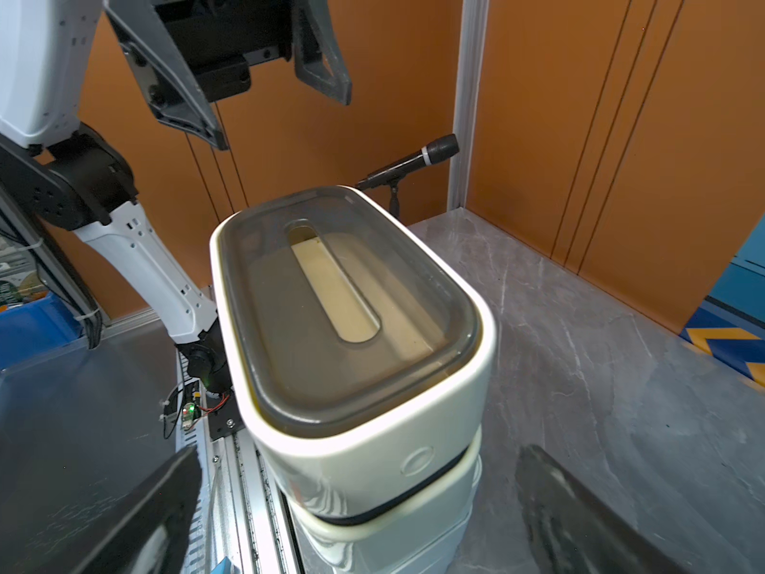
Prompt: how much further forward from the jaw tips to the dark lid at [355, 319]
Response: 2.7 inches

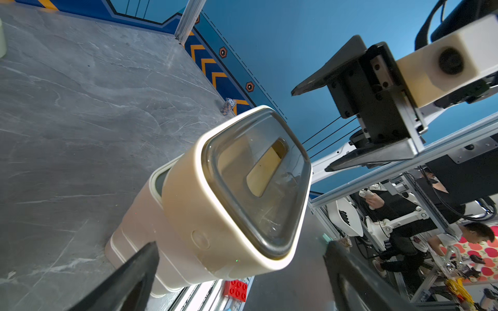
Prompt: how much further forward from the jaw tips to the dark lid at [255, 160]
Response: 3.3 inches

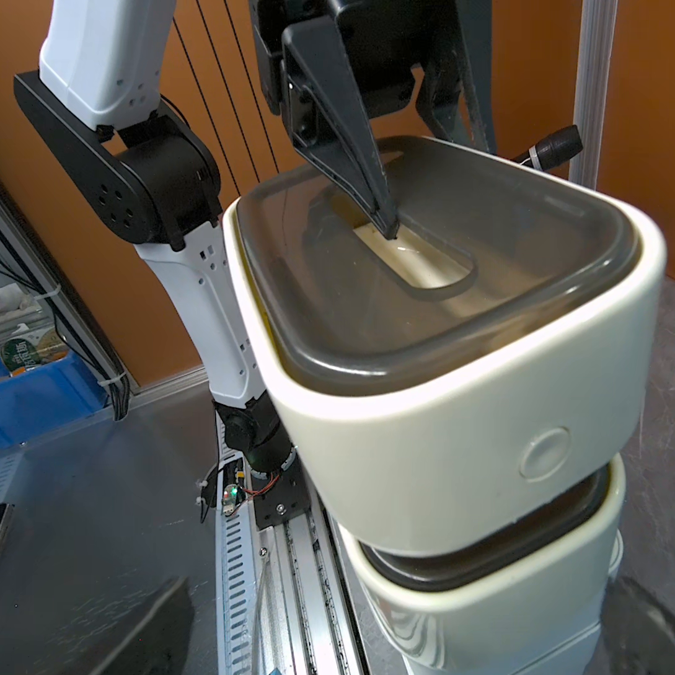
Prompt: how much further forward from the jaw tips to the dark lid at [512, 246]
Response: 2.5 inches

